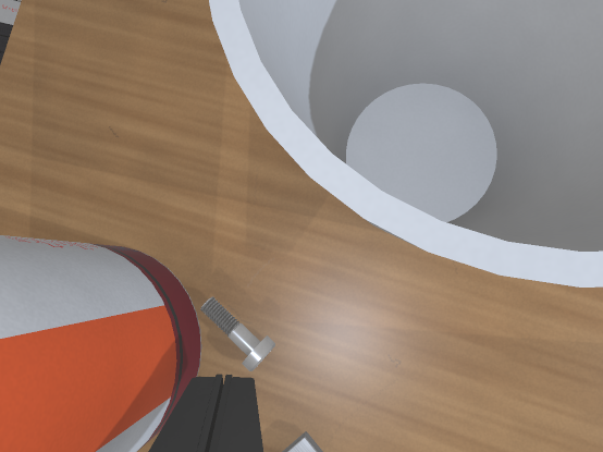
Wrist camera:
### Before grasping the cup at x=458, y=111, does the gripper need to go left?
no

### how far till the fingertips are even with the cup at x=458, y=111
about 5.5 cm

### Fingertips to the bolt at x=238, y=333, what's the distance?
about 2.7 cm

